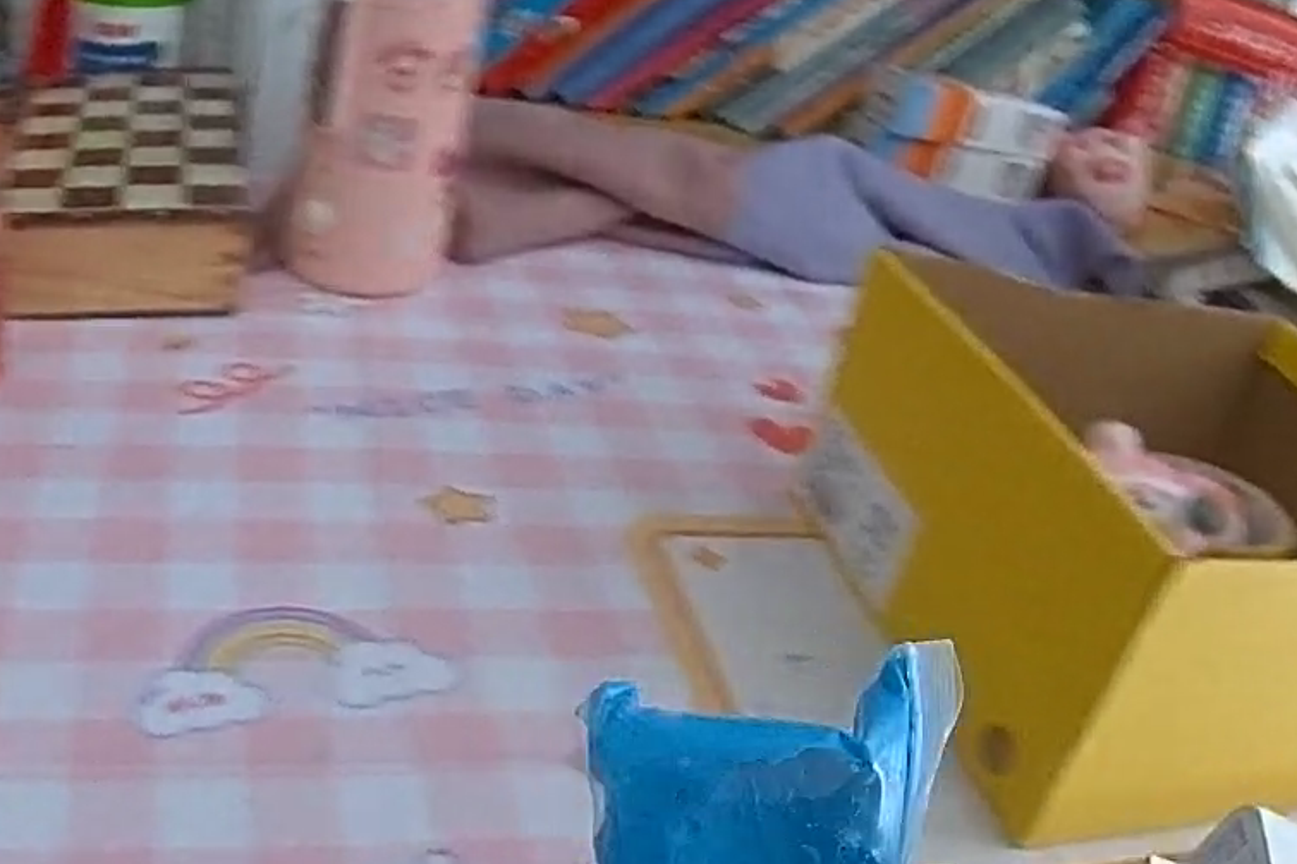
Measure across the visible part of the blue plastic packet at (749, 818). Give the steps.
True span ≈ 3.9 cm
Opposite edges: (596, 818), (925, 818)
Apparent span = 925 - 596 = 329 px
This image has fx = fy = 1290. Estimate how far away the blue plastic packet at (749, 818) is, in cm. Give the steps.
Distance = focal length * true span / apparent span = 1290 * 3.9 / 329 = 15.3 cm
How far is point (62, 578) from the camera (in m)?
0.384
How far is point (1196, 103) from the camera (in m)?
1.003
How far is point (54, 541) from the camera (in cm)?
39.6
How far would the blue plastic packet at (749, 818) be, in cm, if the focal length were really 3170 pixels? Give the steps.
Distance = focal length * true span / apparent span = 3170 * 3.9 / 329 = 37.6 cm
